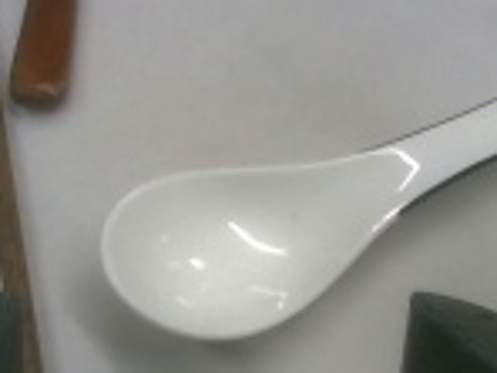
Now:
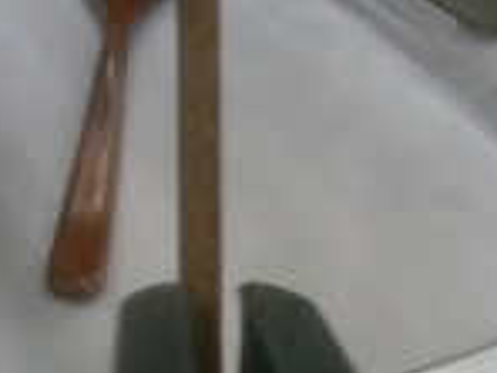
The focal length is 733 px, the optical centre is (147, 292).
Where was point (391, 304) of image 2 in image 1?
[362, 92]
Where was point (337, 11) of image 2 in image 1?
out of view
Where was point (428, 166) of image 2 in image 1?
out of view
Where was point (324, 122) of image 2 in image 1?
out of view
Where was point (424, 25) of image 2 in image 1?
out of view
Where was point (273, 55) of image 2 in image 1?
out of view
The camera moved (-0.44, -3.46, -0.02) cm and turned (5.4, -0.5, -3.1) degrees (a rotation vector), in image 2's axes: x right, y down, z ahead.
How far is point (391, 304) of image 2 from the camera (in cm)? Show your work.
Match in image 1: (362, 92)
Lens distortion: small
Corrected for the turn = (362, 92) rotated by (-5.4, 0.5, 3.1) degrees = (373, 176)
Parallax in y = 176 - 304 = -128 px
Pixels from centre = 176 - 292 = -116 px
Depth = (focal length * move down - pixels from centre * move ahead) / parallax = (733 * (-3.46) - (-116) * (-0.02)) / (-128) = (-2536.18 - 2.32) / (-128) = -2538.5 / (-128) = 19.8 cm
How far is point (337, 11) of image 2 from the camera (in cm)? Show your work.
Match in image 1: out of view, so can't triangulate
Depth by eye: about 25.4 cm
